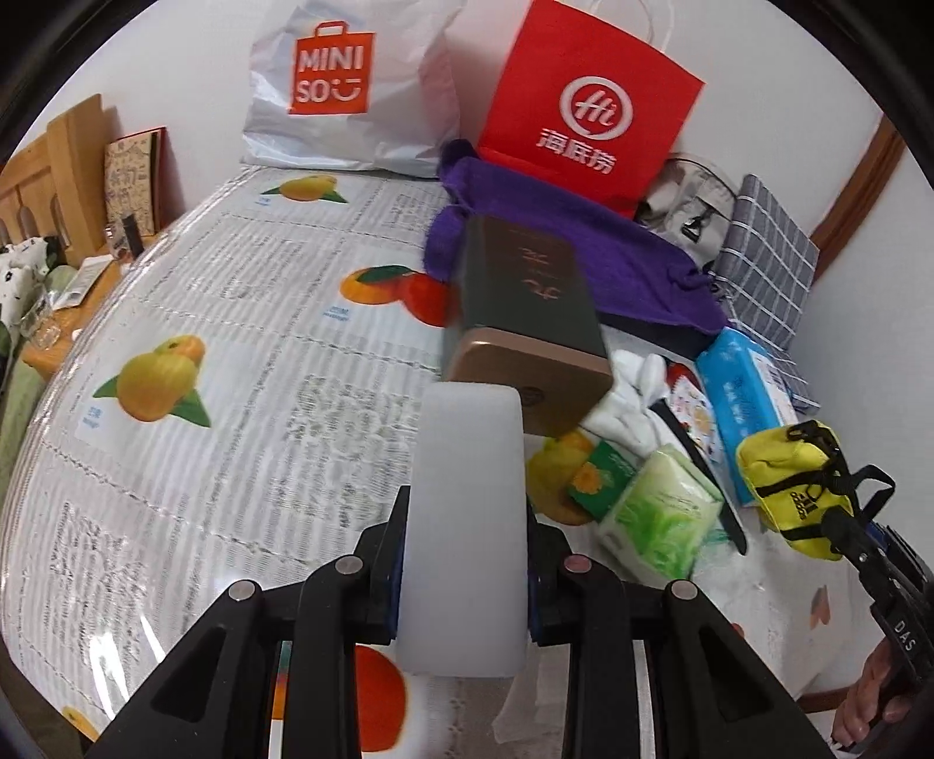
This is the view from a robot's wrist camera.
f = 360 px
The depth of the purple towel is 36.1cm.
For the white foam block, the width is 3.1cm.
The distance from the camera to the red paper bag at pixel (588, 111) comes out to 28.9cm.
Judging by eye, the white foam block is 7.7cm from the camera.
